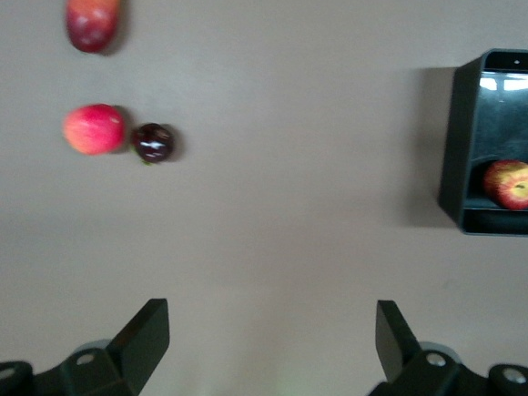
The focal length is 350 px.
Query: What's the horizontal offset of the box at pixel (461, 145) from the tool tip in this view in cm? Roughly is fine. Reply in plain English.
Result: Relative to the jaws, the side-to-side position of the box at pixel (461, 145) is 24 cm to the right.
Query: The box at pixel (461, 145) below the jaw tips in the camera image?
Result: No.
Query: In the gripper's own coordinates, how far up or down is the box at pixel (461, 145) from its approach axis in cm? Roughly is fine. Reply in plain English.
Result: In the tool frame, the up-or-down offset from the tool line to the box at pixel (461, 145) is 9 cm up.
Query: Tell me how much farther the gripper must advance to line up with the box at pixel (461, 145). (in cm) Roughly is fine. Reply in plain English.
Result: Measured along the approach axis, the fingertips are short of the box at pixel (461, 145) by 33 cm.
